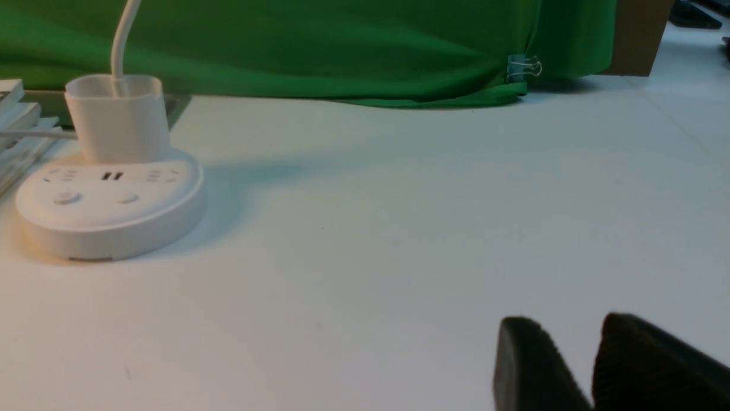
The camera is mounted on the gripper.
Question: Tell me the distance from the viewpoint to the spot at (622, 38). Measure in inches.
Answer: It's roughly 28.7 in from the lens.

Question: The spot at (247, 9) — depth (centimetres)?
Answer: I'd estimate 59.3 cm.

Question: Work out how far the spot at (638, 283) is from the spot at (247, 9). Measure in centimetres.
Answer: ~47.0 cm

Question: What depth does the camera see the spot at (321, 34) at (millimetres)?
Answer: 612 mm.

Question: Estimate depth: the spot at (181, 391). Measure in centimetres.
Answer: Around 28.3 cm.

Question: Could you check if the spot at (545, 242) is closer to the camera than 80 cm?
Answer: Yep.

